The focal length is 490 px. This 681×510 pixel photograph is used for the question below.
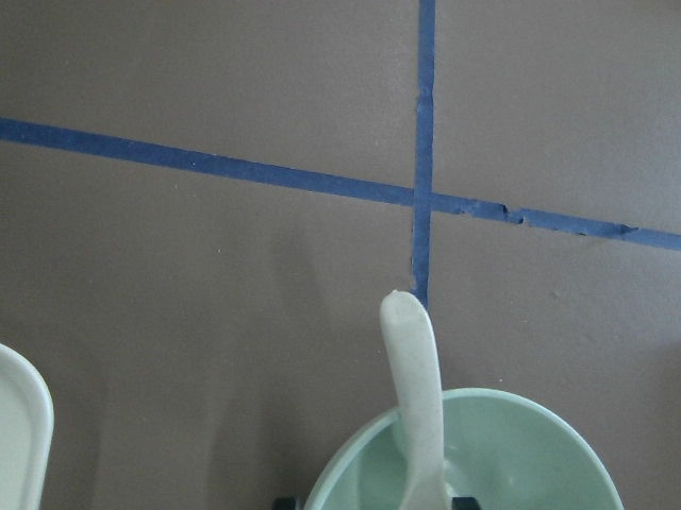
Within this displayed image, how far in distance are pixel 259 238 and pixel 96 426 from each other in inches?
4.04

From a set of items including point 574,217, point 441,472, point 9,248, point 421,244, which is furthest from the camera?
point 574,217

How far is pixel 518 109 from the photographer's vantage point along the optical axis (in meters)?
0.28

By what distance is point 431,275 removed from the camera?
25.0 centimetres

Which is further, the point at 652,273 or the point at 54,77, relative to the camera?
the point at 652,273

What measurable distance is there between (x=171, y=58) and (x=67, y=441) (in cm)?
17.4

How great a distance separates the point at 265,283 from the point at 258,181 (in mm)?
49

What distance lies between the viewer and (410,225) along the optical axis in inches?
9.90

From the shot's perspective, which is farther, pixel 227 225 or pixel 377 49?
pixel 377 49

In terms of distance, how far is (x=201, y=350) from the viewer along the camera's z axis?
21.4 cm

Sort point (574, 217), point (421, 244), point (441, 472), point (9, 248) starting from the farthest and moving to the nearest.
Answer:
point (574, 217) → point (421, 244) → point (9, 248) → point (441, 472)

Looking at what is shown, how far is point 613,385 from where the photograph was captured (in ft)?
0.88

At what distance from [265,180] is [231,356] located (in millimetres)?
83

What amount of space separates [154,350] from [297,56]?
0.518ft

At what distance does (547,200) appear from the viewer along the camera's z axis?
277 millimetres

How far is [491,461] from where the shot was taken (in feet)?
0.73

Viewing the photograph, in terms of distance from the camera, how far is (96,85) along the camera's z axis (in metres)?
0.22

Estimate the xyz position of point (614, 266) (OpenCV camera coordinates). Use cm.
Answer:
(15.6, 0.5, 28.1)

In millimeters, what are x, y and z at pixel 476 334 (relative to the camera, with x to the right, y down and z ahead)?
(68, 39, 251)

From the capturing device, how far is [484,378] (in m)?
0.25

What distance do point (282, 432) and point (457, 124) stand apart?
182mm

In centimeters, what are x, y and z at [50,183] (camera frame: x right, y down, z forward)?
(-12.4, -3.2, 21.0)
